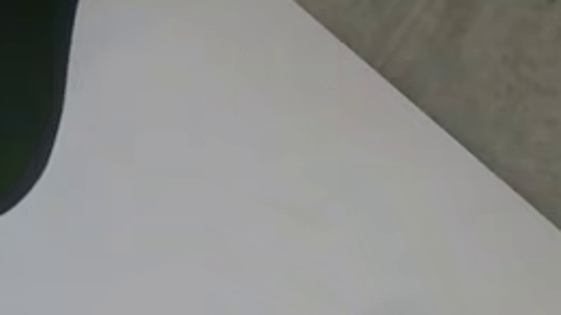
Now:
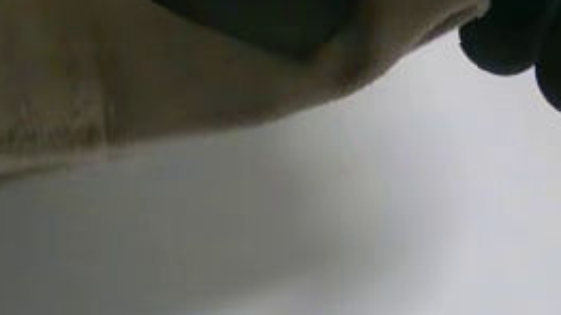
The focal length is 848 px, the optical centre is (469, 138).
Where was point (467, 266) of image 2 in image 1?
out of view
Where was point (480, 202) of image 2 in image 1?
out of view
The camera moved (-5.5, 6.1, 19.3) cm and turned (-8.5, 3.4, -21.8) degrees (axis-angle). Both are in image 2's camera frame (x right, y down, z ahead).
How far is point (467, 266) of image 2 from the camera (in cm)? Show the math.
Match in image 1: out of view, so can't triangulate
Depth ≈ 37.4 cm
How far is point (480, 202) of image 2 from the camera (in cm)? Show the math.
Match in image 1: out of view, so can't triangulate
Depth ≈ 39.7 cm
